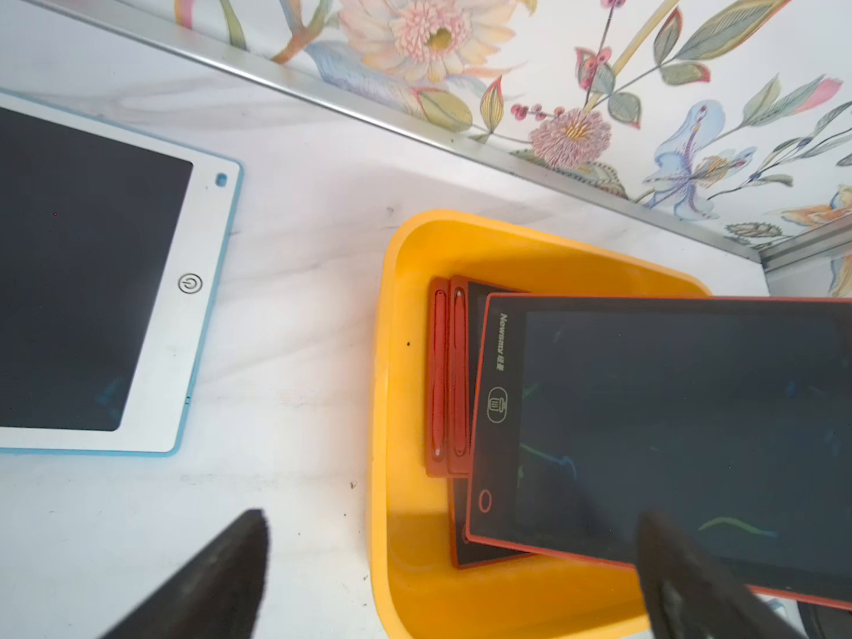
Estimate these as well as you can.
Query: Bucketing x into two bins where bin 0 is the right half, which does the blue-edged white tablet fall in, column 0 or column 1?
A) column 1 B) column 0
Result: A) column 1
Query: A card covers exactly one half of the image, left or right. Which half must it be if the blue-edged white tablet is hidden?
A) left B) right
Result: A) left
